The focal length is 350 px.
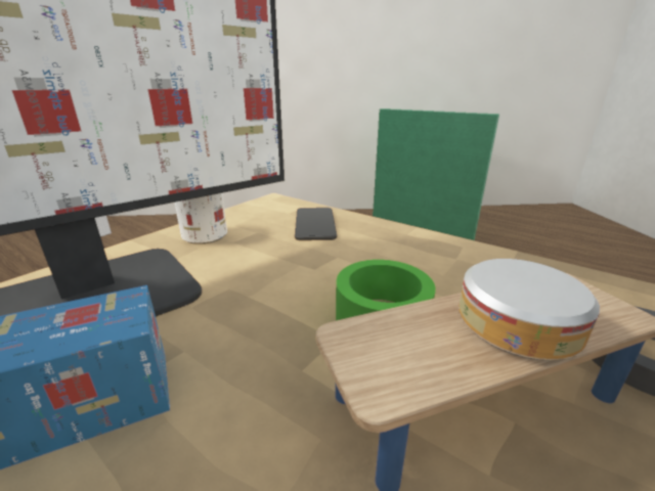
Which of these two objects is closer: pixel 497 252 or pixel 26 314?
pixel 26 314

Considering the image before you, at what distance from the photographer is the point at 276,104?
1.575 feet

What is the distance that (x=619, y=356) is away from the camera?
0.266m

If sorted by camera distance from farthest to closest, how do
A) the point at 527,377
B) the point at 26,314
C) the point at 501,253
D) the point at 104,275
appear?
1. the point at 501,253
2. the point at 104,275
3. the point at 26,314
4. the point at 527,377

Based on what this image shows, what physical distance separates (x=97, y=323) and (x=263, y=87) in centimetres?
34.8

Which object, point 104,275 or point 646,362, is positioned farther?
point 104,275

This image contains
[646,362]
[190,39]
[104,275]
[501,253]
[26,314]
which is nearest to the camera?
[26,314]

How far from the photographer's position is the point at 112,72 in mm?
352

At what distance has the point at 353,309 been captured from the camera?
33.2 cm

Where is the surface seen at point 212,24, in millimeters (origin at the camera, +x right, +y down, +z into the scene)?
(-132, -254, 395)

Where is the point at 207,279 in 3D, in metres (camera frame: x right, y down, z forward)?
(-0.160, 0.046, 0.459)

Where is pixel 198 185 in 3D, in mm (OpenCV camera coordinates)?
(-167, -77, 447)

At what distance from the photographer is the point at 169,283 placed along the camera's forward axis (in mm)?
430

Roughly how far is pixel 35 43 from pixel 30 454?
13.32 inches

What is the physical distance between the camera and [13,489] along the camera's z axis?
0.222m

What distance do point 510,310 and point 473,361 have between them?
0.041m

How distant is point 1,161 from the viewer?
12.65 inches

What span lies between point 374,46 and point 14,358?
2.804 m

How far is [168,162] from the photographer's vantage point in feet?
1.359

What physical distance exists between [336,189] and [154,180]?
2582 millimetres

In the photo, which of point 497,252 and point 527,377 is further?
point 497,252

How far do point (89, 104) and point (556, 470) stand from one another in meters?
0.506

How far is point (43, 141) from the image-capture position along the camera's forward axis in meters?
0.336
